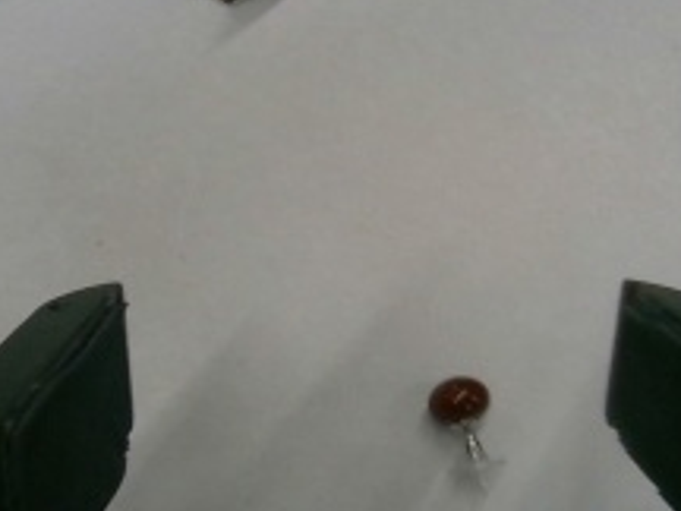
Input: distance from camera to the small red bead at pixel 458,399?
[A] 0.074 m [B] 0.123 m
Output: [B]
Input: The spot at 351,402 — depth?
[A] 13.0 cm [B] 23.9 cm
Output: [A]
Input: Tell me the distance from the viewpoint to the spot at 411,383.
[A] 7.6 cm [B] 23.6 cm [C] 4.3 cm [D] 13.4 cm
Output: [D]
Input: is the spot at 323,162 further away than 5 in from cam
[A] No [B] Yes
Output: [B]
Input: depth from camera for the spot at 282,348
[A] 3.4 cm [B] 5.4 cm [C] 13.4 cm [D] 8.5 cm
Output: [C]
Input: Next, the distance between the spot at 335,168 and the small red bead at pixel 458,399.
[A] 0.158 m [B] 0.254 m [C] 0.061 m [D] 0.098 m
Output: [C]
